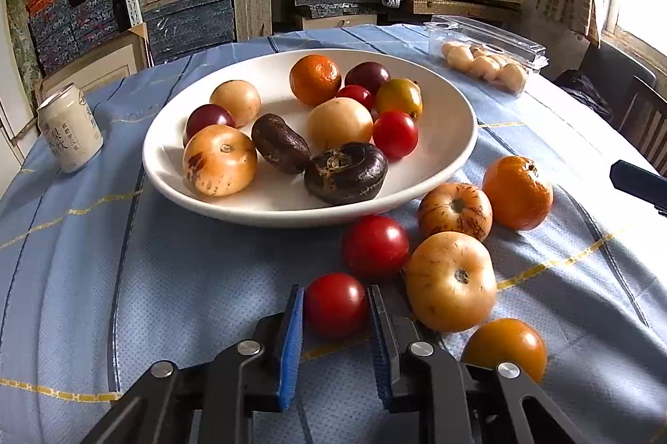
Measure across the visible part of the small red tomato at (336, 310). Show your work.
Real span ~ 2.8 cm
Endpoints: (336, 272), (336, 339)
Span in pixels = 339 - 272 = 67 px
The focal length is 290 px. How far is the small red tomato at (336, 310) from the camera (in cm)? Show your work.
Distance from the camera = focal length * real span / span in pixels = 290 * 2.8 / 67 = 12.1 cm
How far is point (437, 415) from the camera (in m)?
0.051
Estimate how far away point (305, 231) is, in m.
0.164
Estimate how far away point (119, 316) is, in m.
0.124
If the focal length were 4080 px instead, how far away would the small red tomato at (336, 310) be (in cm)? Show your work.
Distance from the camera = focal length * real span / span in pixels = 4080 * 2.8 / 67 = 170.5 cm
